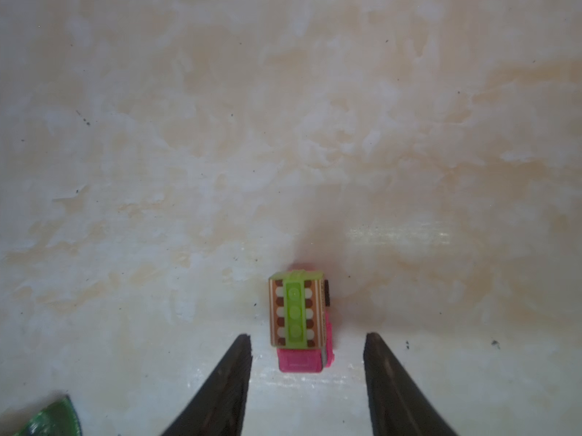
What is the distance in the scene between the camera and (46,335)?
0.168 m

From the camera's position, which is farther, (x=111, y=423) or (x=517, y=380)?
(x=111, y=423)

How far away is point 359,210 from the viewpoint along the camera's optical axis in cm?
13.8

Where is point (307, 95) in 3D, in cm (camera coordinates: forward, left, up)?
(14.5, -1.0, 7.0)

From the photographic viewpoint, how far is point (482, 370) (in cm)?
12.6

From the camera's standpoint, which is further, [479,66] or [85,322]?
[85,322]

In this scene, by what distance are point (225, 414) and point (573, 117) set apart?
0.205 m

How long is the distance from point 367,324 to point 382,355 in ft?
0.195

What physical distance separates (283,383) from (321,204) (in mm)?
98

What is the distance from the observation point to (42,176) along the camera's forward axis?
17.2cm

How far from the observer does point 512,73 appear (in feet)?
0.412

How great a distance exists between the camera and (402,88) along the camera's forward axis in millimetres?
135

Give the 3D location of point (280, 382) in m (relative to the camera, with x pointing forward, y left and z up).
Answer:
(0.144, 0.005, -0.087)

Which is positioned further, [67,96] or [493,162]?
[67,96]

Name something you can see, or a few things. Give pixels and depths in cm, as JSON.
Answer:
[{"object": "tiny pink plastic truck", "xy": [300, 325], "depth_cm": 11.3}]

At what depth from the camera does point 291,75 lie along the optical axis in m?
0.146

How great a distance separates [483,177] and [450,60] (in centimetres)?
6.6

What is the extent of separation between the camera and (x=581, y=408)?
118 millimetres
